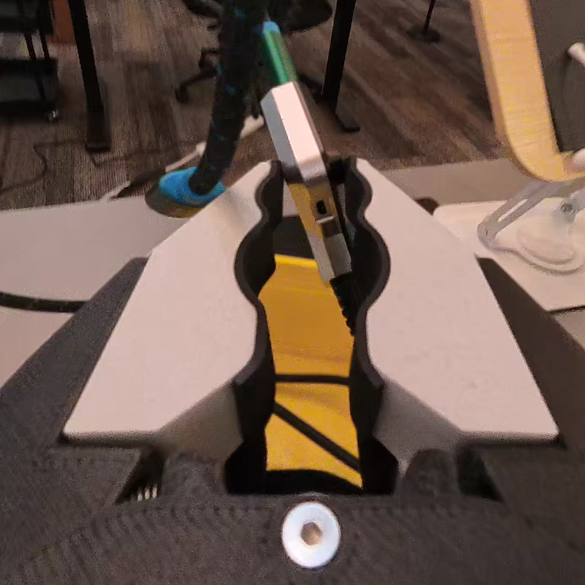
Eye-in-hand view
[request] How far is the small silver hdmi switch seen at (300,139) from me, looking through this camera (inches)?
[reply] 4.9 inches
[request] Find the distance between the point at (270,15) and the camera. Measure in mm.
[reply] 1631 millimeters
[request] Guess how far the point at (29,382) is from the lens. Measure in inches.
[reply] 3.0 inches
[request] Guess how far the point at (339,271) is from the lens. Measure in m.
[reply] 0.142 meters
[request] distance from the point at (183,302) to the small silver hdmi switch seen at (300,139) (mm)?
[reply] 62 millimeters
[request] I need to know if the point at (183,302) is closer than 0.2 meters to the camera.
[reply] yes
